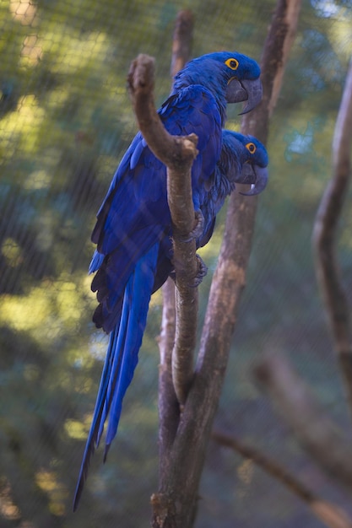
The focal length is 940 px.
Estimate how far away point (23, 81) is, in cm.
235.9
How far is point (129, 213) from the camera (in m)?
2.013
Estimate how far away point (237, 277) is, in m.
2.246
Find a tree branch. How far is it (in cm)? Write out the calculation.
Pixel: (179, 212)
Opposite edges: (151, 57), (184, 399)
Size in pixels = sqrt((184 - 151)**2 + (399 - 57)**2) = 344 px
Physical size ~ 60.0 cm
Distance = focal length * physical size / size in pixels = 940 * 60.0 / 344 = 164.0 cm
